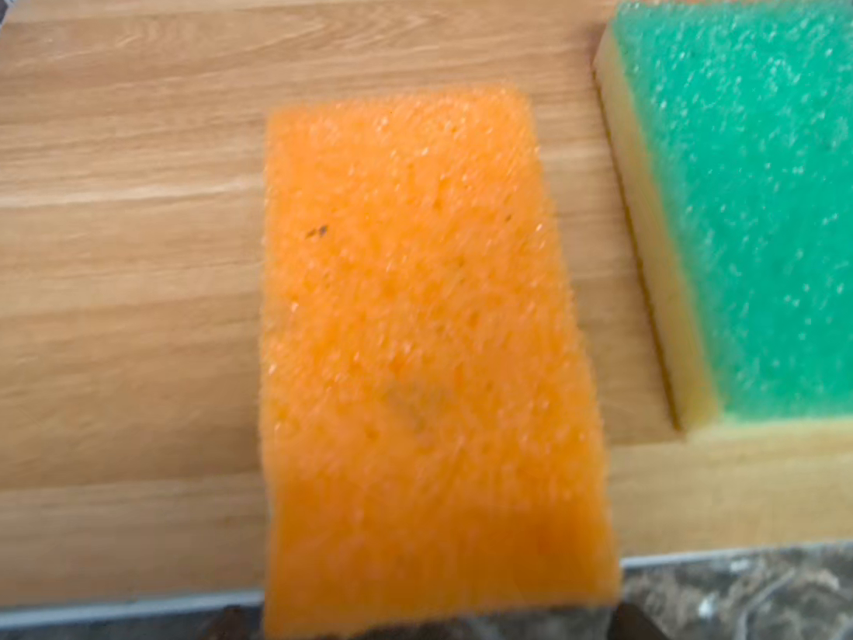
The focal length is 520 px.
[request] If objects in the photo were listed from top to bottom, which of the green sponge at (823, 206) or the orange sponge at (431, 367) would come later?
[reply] the orange sponge
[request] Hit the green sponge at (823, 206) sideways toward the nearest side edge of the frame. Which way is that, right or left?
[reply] right
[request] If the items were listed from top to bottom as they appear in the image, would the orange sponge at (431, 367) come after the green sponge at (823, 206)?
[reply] yes
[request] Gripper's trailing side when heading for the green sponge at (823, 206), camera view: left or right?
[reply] left
